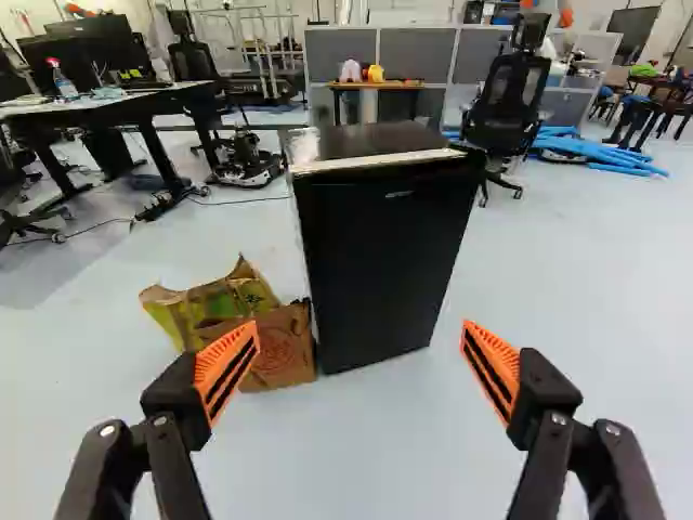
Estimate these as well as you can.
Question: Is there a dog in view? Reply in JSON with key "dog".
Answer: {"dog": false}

Question: Find the distance between the small black fridge near (x=378, y=260) and the camera. No need to be exact.
Answer: Roughly 2 feet.

Question: Need depth of the spot at pixel (x=474, y=238) from the camera. No need to be exact.
Answer: Roughly 6 feet.

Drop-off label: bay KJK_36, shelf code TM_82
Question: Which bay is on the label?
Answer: KJK_36

Question: Okay, the point near (x=407, y=85) versus the spot at pixel (x=257, y=250): which one's closer to the camera?
Answer: The spot at pixel (x=257, y=250).

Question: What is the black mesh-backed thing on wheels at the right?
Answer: It is an office chair.

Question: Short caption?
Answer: Robot grippers facing a black mini fridge

